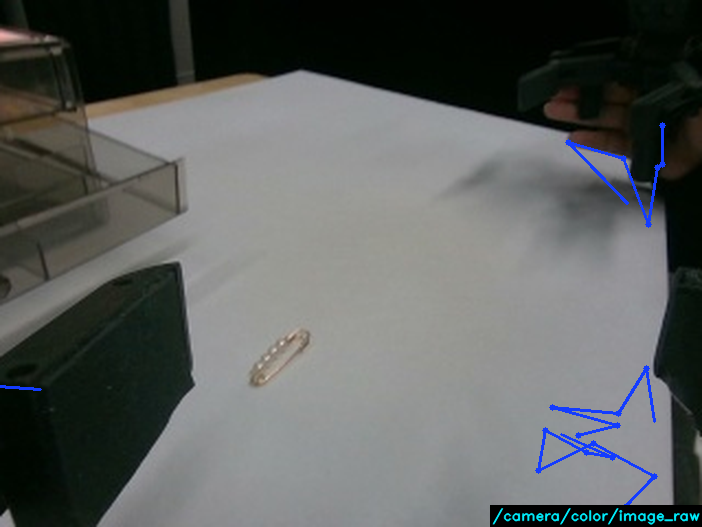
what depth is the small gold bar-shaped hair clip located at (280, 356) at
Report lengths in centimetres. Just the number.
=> 22.0
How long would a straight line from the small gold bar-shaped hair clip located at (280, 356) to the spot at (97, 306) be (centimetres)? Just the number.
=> 15.3
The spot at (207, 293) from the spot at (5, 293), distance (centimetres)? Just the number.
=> 9.0
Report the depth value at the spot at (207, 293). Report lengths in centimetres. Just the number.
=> 25.6
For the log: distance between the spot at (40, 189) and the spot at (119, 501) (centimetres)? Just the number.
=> 17.4
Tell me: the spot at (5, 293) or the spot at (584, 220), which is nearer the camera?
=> spot at (5, 293)
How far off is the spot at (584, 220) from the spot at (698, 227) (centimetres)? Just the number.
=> 12.5
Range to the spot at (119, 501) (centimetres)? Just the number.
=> 16.1
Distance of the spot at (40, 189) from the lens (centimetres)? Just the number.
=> 25.7
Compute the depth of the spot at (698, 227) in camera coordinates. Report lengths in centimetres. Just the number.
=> 40.1
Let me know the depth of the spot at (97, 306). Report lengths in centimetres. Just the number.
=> 7.2
